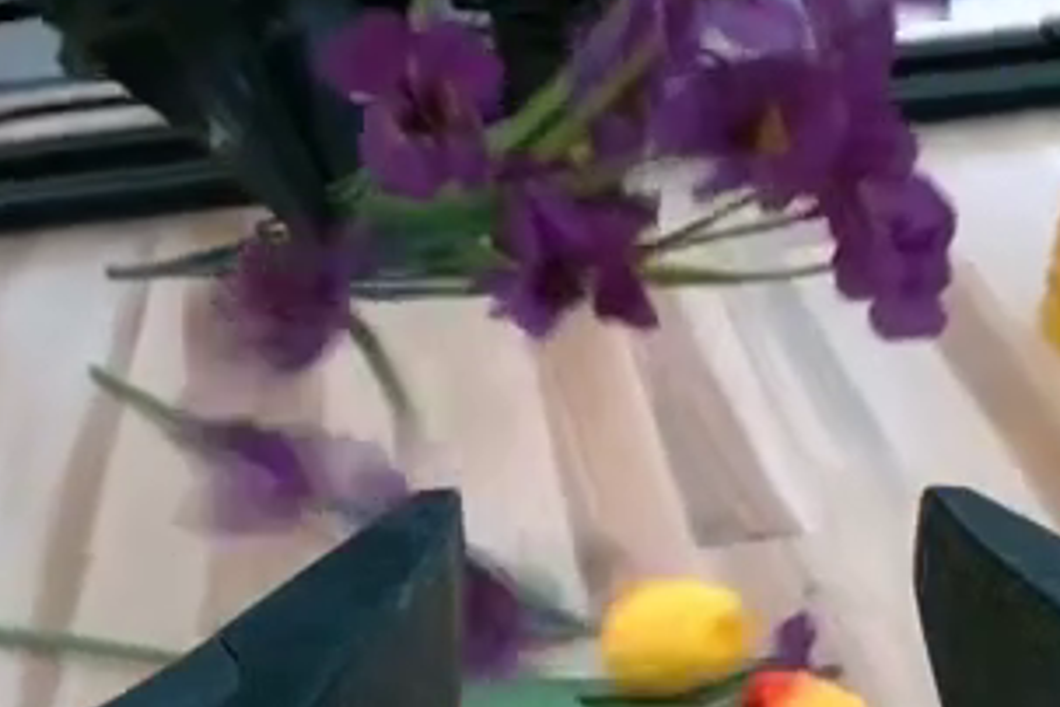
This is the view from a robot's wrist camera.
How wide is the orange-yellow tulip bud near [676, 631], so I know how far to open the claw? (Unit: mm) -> 50
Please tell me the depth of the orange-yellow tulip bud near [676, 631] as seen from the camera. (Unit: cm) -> 35.1
